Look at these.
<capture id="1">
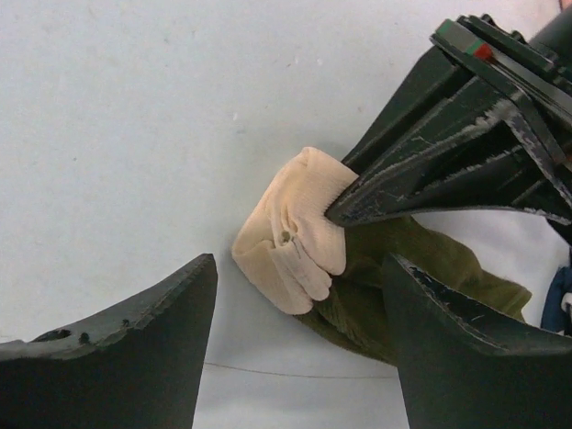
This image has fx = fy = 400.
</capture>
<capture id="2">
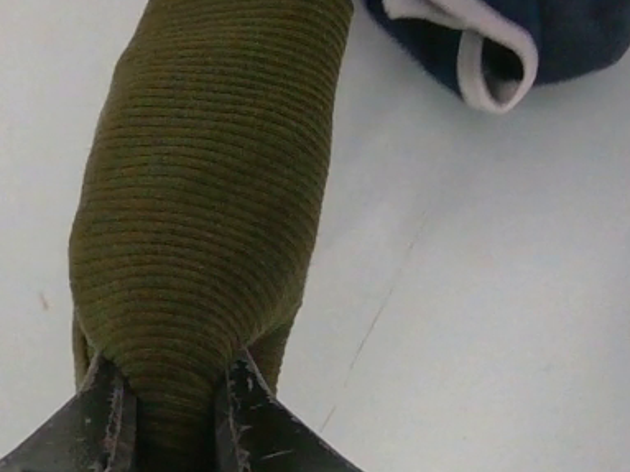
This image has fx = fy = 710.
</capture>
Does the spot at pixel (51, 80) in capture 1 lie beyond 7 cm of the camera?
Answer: Yes
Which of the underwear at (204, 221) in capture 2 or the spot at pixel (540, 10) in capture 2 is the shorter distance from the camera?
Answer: The underwear at (204, 221) in capture 2 is closer.
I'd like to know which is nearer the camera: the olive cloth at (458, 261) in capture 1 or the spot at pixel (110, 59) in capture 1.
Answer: Closer: the spot at pixel (110, 59) in capture 1
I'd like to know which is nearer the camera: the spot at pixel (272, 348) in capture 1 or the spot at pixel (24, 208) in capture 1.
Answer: That would be the spot at pixel (24, 208) in capture 1.
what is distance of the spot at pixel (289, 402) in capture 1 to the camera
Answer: Roughly 18.8 cm from the viewpoint.
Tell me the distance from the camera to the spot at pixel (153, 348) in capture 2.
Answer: I'd estimate 11.0 cm.
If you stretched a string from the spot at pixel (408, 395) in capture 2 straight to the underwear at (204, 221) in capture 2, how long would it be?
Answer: 18.5 cm or so.
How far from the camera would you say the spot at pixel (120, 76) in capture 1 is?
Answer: Depth: 14.0 cm.
